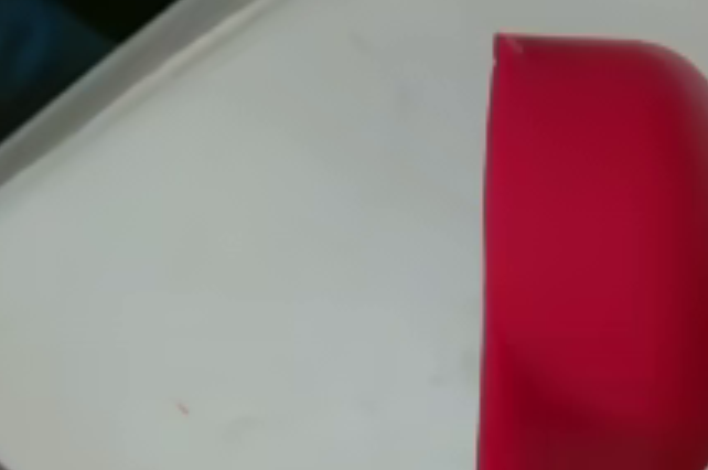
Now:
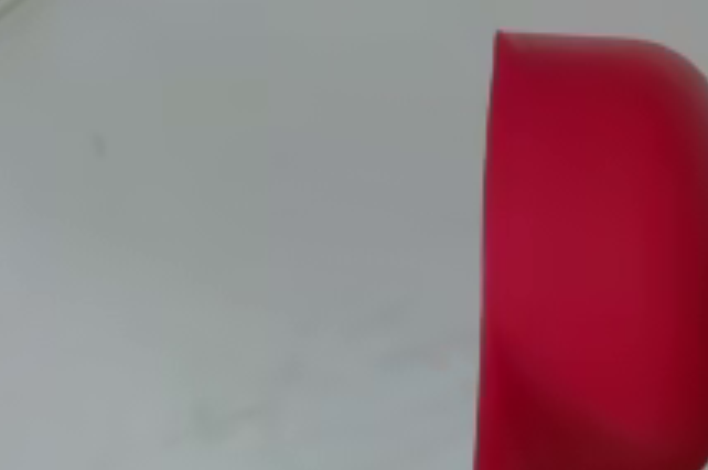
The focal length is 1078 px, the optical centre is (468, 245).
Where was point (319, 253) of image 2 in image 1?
hidden
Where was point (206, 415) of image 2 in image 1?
[472, 359]
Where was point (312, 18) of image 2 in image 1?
out of view
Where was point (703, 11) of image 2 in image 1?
out of view
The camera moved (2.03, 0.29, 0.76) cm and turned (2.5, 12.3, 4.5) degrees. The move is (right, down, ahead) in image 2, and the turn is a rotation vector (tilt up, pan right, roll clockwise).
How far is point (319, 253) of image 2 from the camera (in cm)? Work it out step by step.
Same point in image 1: hidden, so can't triangulate
Estimated depth ≈ 44.9 cm
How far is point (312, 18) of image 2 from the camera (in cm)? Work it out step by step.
Same point in image 1: out of view, so can't triangulate
Estimated depth ≈ 37.6 cm
